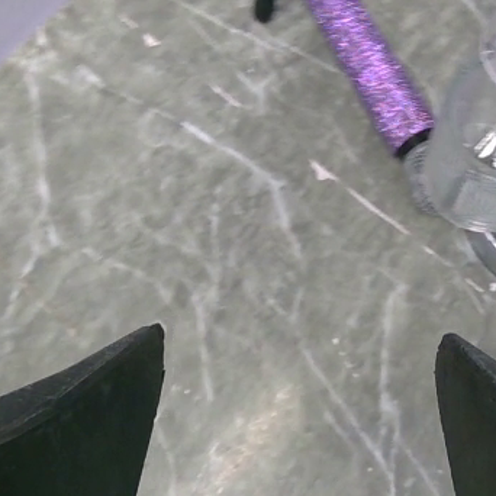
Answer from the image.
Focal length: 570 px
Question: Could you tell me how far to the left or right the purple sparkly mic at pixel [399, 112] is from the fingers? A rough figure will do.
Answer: right 6 cm

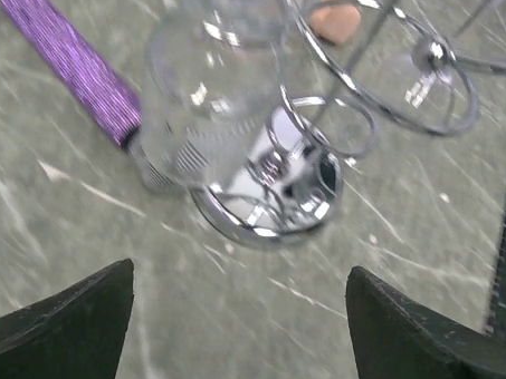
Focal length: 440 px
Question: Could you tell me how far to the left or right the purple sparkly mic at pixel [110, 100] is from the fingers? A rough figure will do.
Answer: left 12 cm

